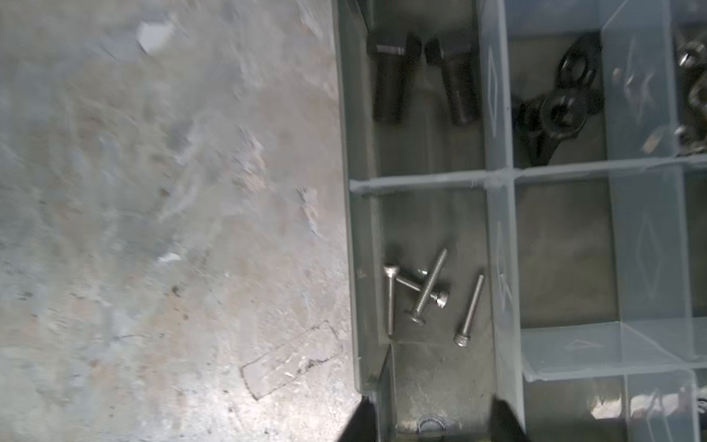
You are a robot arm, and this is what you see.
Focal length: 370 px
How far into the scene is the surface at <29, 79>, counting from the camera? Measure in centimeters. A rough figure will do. 23
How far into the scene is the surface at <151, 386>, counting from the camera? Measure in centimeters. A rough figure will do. 22
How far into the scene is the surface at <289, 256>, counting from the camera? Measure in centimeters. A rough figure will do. 21
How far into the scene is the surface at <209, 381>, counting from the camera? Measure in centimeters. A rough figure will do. 22
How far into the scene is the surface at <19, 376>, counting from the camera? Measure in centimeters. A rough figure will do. 24
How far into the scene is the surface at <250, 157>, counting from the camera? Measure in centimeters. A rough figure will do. 21
